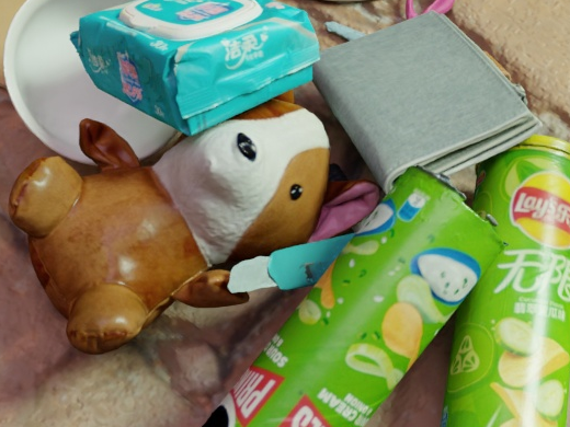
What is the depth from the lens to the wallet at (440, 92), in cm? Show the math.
Opposite edges: (382, 28), (463, 169)
Physical span parallel to the image plane ≈ 9.9 cm
Apparent span = √((463 − 382)² + (169 − 28)²) = 163 px
Focal length ≈ 1010 px
Distance = focal length × physical span / apparent span = 1010 × 9.9 / 163 = 61.3 cm
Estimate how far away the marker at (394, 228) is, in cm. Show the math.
Opposite edges: (422, 169), (423, 318)
Physical span parallel to the image plane ≈ 9.3 cm
Apparent span = √((423 − 422)² + (318 − 169)²) = 149 px
Distance = focal length × physical span / apparent span = 1010 × 9.3 / 149 = 63.0 cm
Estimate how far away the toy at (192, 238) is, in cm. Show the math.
Opposite edges: (35, 271), (328, 135)
Physical span parallel to the image plane ≈ 18.7 cm
Apparent span = √((328 − 35)² + (271 − 135)²) = 323 px
Distance = focal length × physical span / apparent span = 1010 × 18.7 / 323 = 58.5 cm
